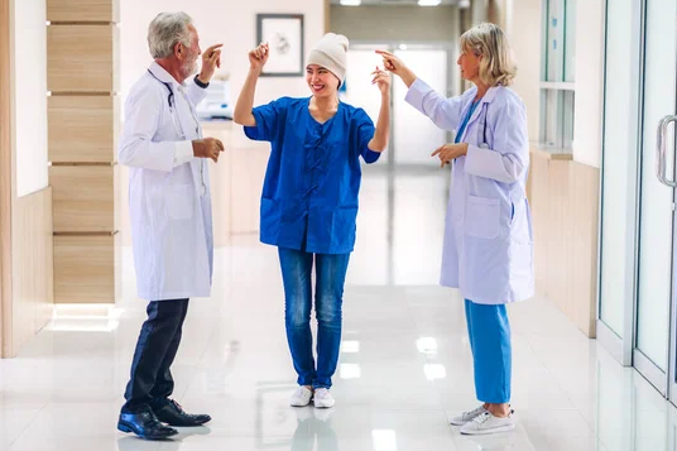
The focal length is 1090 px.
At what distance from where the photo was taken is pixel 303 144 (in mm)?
4380

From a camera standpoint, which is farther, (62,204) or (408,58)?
(408,58)

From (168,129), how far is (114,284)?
263cm

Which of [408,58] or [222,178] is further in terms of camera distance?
[408,58]

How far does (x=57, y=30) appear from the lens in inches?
249

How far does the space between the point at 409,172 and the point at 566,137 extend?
9629mm

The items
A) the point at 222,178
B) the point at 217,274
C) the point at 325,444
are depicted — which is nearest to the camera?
the point at 325,444

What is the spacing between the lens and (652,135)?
5103 millimetres

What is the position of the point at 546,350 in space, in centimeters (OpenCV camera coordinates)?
(108, 65, 567)

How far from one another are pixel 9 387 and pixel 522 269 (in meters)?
2.38

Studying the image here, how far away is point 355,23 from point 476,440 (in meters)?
15.4

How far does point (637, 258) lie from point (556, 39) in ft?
10.3

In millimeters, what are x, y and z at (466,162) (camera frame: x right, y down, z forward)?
(480, -236, 4083)

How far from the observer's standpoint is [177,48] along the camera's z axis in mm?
4070

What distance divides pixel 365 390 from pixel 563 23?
4030 mm

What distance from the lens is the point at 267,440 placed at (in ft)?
13.6

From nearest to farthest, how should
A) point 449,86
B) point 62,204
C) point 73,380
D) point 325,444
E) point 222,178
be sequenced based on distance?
point 325,444 → point 73,380 → point 62,204 → point 222,178 → point 449,86

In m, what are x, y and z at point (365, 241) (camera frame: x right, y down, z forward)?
(0.25, 0.15, 9.88)

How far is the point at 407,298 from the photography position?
7.15 meters

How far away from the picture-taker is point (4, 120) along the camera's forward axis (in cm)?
538

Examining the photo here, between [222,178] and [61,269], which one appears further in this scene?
[222,178]

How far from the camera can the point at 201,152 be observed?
3991mm

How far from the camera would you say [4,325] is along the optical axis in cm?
545
